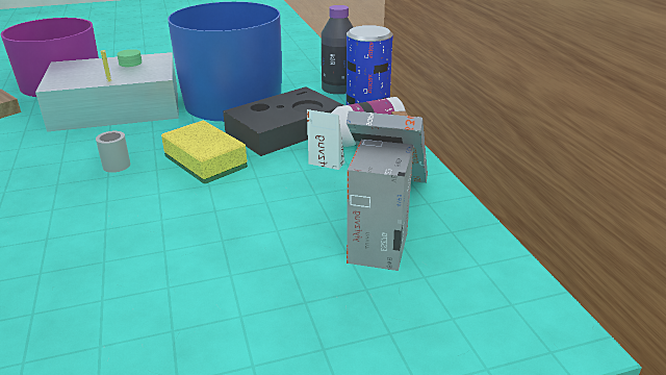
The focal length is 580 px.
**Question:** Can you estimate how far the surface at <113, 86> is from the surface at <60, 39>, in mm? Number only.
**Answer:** 166

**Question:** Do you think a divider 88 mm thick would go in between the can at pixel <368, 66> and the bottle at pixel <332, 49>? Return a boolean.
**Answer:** False

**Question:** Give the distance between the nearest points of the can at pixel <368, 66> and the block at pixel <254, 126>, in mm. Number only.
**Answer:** 32

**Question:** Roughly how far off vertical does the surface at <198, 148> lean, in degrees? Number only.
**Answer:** 90

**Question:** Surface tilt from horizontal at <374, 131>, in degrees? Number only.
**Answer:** 44

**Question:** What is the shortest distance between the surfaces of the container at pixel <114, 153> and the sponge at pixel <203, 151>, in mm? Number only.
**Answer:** 44

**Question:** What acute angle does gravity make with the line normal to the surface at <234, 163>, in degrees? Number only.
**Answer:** 89

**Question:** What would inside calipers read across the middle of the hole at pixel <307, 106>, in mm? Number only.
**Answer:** 44

